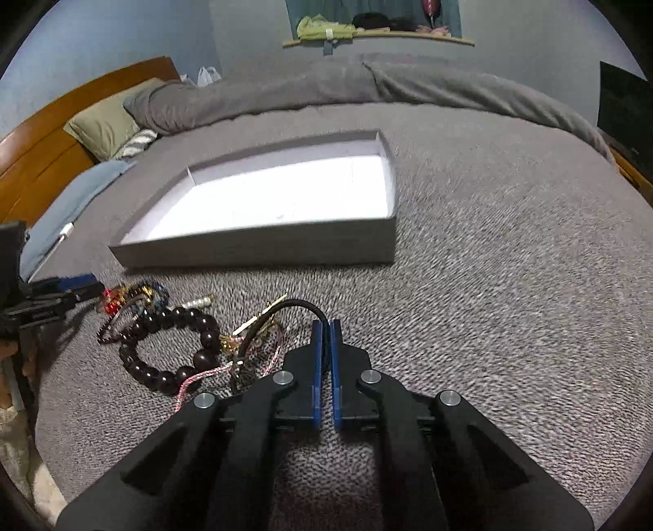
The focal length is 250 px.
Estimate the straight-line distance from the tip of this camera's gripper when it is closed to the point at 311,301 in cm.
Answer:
3.1

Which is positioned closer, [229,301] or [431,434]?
[431,434]

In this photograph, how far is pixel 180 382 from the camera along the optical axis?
114mm

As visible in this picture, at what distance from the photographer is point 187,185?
0.334 metres

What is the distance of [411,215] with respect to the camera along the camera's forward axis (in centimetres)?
19.7

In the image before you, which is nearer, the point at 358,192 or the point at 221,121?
the point at 358,192

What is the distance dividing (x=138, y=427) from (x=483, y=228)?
0.280 m

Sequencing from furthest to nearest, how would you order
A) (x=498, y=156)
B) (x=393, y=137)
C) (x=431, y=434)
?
(x=393, y=137) > (x=498, y=156) > (x=431, y=434)

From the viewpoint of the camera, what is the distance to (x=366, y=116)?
0.450 m

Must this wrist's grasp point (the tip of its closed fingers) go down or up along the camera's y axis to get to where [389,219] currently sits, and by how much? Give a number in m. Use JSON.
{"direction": "up", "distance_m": 0.065}

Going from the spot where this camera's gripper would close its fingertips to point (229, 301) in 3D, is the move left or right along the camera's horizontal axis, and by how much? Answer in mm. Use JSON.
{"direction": "left", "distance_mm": 67}

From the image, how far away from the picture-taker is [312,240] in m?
0.159

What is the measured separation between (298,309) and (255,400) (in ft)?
0.280

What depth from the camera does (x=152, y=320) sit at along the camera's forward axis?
0.517ft

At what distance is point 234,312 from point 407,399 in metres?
0.126

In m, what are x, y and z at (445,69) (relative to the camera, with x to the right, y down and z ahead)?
(0.339, -0.550, 0.469)

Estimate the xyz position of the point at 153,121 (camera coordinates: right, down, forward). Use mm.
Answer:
(-748, -647, 776)

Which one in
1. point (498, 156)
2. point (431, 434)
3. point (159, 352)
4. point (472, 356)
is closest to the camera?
point (431, 434)

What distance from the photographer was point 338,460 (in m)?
0.082

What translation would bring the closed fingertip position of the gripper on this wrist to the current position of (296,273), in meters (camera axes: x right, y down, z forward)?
(-0.020, -0.033, 0.045)

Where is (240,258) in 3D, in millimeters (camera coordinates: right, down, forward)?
(-61, -7, 181)

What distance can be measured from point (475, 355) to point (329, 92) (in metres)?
0.707

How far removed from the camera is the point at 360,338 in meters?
0.128

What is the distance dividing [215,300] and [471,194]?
243 mm

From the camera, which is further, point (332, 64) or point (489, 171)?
point (332, 64)

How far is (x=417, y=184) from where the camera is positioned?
23.1 cm

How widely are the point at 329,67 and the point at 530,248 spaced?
0.781m
